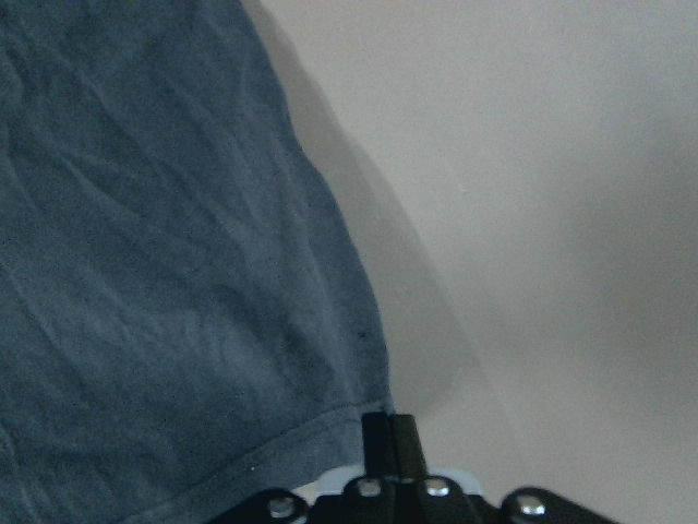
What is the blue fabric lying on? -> a pale, plain surface
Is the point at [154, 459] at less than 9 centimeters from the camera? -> no
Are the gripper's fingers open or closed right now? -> closed
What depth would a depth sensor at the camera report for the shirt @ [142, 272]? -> 19.3 centimeters
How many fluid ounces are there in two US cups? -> Two US cups hold 16 US fluid ounces.
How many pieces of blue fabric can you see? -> one
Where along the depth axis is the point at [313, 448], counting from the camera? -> 18.7 centimeters
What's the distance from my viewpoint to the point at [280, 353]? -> 19.2 centimeters
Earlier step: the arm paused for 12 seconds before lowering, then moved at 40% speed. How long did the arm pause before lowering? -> 12 seconds
